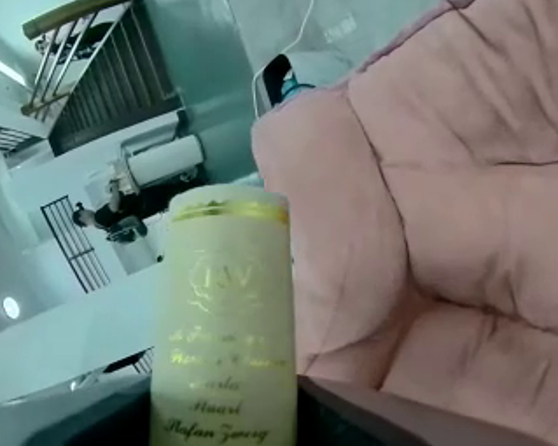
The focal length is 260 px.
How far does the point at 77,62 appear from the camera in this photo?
298.0cm

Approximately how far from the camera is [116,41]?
262.1 centimetres

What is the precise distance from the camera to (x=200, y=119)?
2.330m

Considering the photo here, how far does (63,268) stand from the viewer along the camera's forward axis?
16.716ft

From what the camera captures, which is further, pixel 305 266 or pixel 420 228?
pixel 305 266

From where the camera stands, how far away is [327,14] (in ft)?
2.949

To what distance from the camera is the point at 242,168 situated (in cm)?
199.0

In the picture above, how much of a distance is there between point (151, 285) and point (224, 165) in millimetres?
1521

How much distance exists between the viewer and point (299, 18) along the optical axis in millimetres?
988

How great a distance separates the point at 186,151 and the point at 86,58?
104.60 inches

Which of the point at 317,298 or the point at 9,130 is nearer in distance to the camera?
the point at 317,298

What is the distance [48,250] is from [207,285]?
7437 millimetres

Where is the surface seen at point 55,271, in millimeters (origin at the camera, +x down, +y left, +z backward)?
(1137, 5476, -4997)

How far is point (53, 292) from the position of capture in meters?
4.958

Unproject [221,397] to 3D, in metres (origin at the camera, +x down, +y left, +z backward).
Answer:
(0.049, 0.015, -0.063)

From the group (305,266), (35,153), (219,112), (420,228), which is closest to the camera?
(420,228)

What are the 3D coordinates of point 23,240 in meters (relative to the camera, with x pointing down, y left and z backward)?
(0.303, 6.240, -4.670)

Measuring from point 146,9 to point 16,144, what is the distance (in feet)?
16.714

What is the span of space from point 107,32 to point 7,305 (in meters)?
6.061

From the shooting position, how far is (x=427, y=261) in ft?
1.315

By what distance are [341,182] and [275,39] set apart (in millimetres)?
933

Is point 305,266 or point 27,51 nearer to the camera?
point 305,266

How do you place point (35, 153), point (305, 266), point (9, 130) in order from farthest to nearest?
point (35, 153), point (9, 130), point (305, 266)
